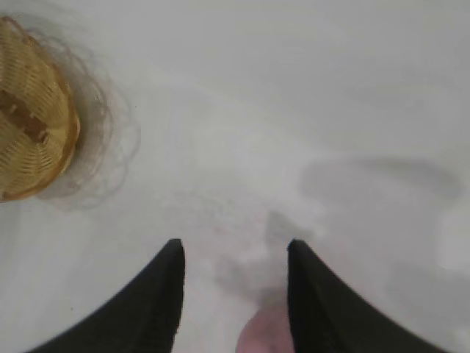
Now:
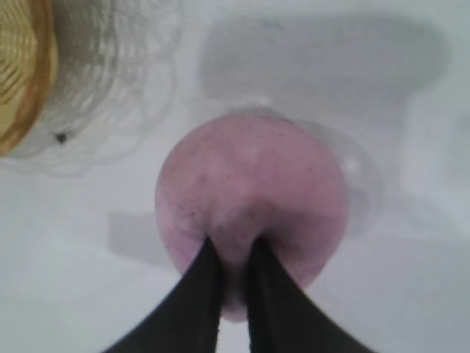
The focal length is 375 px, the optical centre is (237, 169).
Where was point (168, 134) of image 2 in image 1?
[242, 300]
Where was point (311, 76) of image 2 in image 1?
[338, 274]
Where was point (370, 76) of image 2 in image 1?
[378, 279]
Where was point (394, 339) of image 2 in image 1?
out of view
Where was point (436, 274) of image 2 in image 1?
out of view
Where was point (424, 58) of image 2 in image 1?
[413, 272]
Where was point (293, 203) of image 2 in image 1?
out of view
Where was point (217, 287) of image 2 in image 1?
on the gripper
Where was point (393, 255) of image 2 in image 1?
out of view
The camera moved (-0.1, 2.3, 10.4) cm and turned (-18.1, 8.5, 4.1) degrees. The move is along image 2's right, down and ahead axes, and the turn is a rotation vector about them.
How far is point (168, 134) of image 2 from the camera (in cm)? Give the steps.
Same point in image 1: (242, 300)
Lens distortion: small
Without the rotation = (242, 300) rotated by (18.1, -8.5, -4.1) degrees = (192, 178)
Parallax in y = 178 − 134 = 44 px
Pixels from centre = 178 − 169 = 9 px
Depth = (focal length × move down − pixels from centre × move ahead) / parallax = (375 × 2.3 − 9 × 10.4) / 44 = (862.5 − 93.6) / 44 = 768.9 / 44 = 17.5 cm
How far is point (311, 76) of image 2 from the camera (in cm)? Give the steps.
Same point in image 1: (338, 274)
Lens distortion: small
Without the rotation = (338, 274) rotated by (18.1, -8.5, -4.1) degrees = (280, 147)
Parallax in y = 147 − 76 = 71 px
Pixels from centre = 147 − 169 = -22 px
Depth = (focal length × move down − pixels from centre × move ahead) / parallax = (375 × 2.3 − (-22) × 10.4) / 71 = (862.5 − (-228.8)) / 71 = 1091.3 / 71 = 15.4 cm
